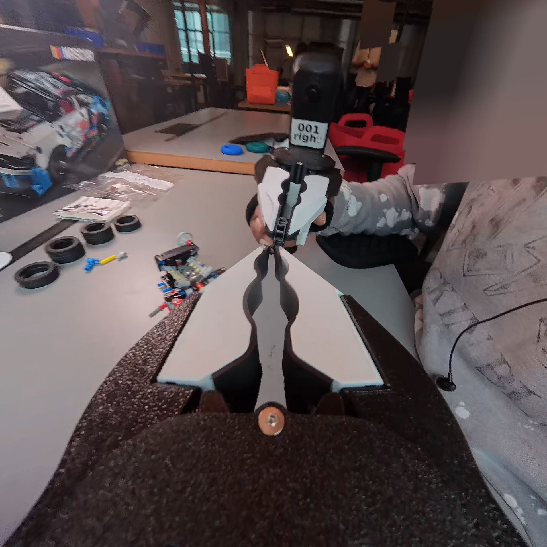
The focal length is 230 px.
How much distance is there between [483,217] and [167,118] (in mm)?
4149

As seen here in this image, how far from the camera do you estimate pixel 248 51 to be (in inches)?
180.58

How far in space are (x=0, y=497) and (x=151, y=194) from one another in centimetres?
50.5

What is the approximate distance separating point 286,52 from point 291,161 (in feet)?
18.698

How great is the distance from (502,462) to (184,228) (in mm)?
491

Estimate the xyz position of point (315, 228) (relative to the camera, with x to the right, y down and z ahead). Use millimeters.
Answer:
(47, -51, 258)

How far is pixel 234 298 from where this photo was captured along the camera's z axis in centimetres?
9.3

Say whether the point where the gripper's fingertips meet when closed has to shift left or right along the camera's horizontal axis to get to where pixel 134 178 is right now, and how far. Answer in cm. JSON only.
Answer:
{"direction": "left", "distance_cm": 34.1}

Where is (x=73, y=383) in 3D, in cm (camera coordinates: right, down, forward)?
(-18.9, 10.4, 21.7)

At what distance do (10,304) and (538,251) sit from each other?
0.534 meters

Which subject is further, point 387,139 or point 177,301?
point 387,139

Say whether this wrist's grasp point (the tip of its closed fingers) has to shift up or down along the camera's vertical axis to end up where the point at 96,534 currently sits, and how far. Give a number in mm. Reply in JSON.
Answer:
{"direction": "down", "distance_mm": 57}

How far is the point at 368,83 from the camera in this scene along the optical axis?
3189 millimetres

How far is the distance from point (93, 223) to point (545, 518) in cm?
60.3

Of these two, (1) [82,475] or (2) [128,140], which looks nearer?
(1) [82,475]

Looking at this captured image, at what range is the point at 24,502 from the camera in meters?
0.157

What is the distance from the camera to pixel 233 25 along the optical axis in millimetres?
4448

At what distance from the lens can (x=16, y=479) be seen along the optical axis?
6.50 inches

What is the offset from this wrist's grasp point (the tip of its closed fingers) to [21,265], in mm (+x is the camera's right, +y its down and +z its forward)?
(-365, 2, 180)

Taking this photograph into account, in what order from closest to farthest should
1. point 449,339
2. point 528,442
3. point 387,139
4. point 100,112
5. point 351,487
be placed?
1. point 351,487
2. point 528,442
3. point 449,339
4. point 100,112
5. point 387,139

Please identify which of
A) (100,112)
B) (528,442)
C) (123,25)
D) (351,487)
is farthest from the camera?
(123,25)

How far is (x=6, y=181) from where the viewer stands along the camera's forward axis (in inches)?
15.99

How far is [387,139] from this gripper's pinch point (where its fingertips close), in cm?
102.4

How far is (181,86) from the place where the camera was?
11.789ft

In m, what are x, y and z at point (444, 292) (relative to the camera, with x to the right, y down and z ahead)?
(0.193, 0.022, 0.260)

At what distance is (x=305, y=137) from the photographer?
0.861 feet
